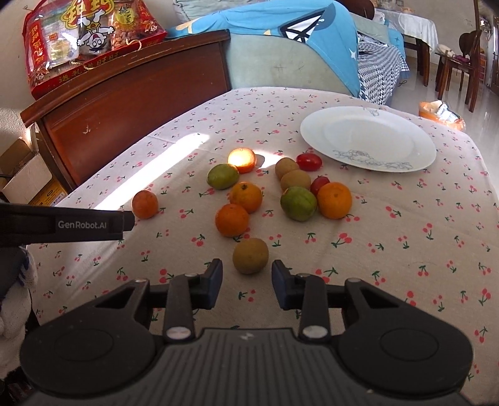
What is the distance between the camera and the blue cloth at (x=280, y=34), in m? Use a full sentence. From the lens, the blue cloth at (x=280, y=34) is about 0.393 m away.
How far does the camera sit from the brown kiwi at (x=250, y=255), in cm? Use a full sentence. The brown kiwi at (x=250, y=255) has a depth from the camera of 16.9 cm.
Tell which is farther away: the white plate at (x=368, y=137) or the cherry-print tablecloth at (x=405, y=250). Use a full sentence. As for the white plate at (x=368, y=137) and the cherry-print tablecloth at (x=405, y=250), the farther away is the white plate.
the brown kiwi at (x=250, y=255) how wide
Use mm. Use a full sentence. The real-world width of the brown kiwi at (x=250, y=255) is close to 28 mm.
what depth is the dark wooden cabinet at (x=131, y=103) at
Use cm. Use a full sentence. The dark wooden cabinet at (x=131, y=103) has a depth from the camera of 36.5 cm.
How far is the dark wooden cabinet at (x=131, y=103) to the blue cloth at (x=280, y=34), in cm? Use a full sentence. Measured point to point, the dark wooden cabinet at (x=131, y=103) and the blue cloth at (x=280, y=34) are 34.2 cm apart.
